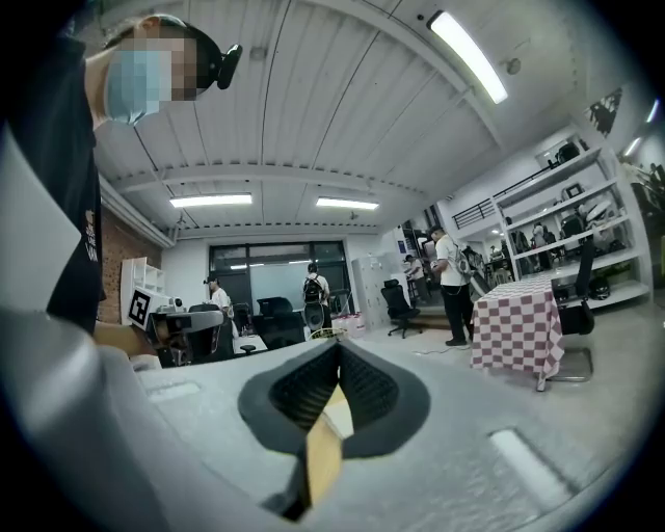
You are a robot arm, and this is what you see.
distance from camera to the spot at pixel [328, 213]? I need it in m.
=> 3.66 meters
What distance is the spot at pixel [334, 263] from the camera at? I need it in m.
=> 4.56 meters
What distance is there between the spot at pixel [328, 213] and the spot at pixel [334, 263]? I need it in m.
=> 1.50 meters
how far is the spot at pixel [240, 269] from the spot at pixel [418, 175] in real life
I need it in m.
=> 4.52 meters
Need depth of the spot at pixel [396, 178] from the camera. I need it in m.
=> 2.67 meters
